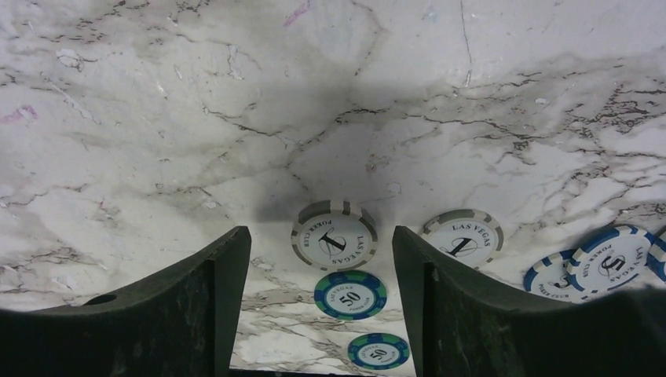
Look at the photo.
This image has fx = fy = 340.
Of the two, point (23,95) and point (93,261), which is closest to the camera? Tell me briefly.
Answer: Point (23,95) is closer.
Which object has the greater depth, point (491,290) or point (118,195)? Tell me briefly.
Answer: Point (118,195), it's more distant.
Along the viewing direction, how far away is point (380,118)? Use inches. Tell me briefly.
Answer: 5.0 inches.
Could you work out the distance between point (491,290) and point (243,242)? Use inches. Tell me briefly.
Answer: Roughly 3.7 inches in a straight line.
Could you estimate how far point (597,96) is from the camera? Use inches. Tell me briefly.
Answer: Maybe 4.7 inches.
